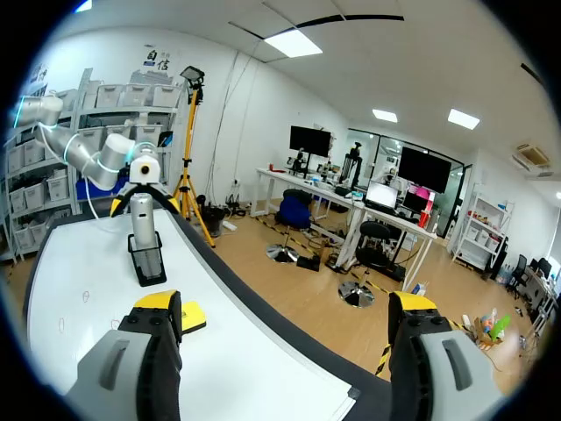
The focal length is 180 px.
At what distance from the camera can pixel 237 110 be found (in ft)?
8.26

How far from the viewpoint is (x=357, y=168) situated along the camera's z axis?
4081 millimetres

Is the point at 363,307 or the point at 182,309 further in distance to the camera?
the point at 363,307

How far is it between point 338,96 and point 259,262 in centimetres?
393.8

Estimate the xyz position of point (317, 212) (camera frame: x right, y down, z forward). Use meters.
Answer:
(0.582, -0.036, 3.271)

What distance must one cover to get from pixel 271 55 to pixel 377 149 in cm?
425.5

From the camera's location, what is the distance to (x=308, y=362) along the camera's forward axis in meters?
0.24

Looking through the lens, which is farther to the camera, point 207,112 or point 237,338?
point 207,112

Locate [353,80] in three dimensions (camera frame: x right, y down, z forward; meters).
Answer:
(1.219, -2.388, 2.483)

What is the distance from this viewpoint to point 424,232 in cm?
127.7

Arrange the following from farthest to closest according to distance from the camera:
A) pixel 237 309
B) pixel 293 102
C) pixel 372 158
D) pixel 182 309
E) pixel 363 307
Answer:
pixel 372 158 → pixel 293 102 → pixel 363 307 → pixel 237 309 → pixel 182 309

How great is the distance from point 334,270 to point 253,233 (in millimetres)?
1103

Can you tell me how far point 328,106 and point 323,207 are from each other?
2728 mm

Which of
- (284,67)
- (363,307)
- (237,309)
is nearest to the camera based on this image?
(237,309)

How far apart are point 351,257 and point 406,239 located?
1690 mm

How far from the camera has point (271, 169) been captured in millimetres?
2563

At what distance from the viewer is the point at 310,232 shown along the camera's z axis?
2720 millimetres

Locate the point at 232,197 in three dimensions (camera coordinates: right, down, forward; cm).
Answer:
(-89.5, -28.9, 306.7)

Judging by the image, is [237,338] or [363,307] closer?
[237,338]

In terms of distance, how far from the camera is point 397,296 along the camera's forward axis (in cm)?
7.9

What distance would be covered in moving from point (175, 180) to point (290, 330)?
2.47 meters

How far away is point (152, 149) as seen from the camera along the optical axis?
0.42m

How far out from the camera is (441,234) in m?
3.66
